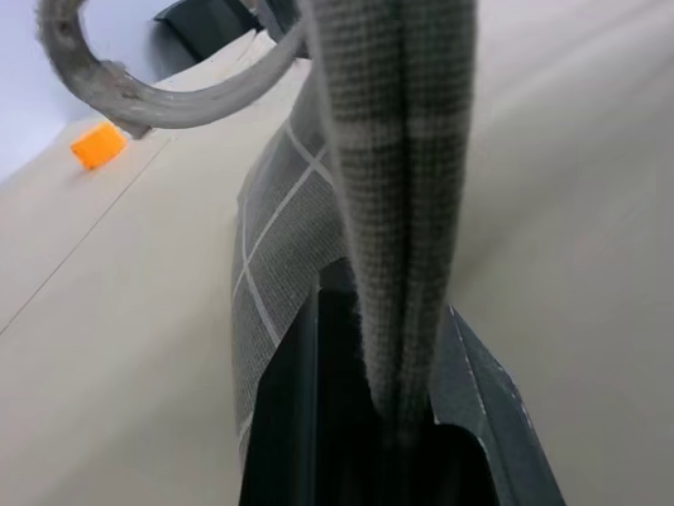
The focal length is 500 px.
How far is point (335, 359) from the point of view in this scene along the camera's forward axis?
0.064m

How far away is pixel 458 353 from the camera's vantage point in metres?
0.067

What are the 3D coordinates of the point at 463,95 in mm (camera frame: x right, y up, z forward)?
(15, 18, 58)

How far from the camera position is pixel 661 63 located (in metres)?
0.243

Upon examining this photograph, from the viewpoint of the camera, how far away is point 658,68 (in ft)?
0.788

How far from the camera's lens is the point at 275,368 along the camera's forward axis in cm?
6.6

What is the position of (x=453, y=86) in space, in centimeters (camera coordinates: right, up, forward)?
(1.3, 1.9, 5.7)

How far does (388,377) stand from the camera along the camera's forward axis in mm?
62

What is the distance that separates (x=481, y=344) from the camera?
0.070 m

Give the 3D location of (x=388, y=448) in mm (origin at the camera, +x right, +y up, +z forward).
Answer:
(6, -24, 61)

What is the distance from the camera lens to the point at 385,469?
6.1 centimetres

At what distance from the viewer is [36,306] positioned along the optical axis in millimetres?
334
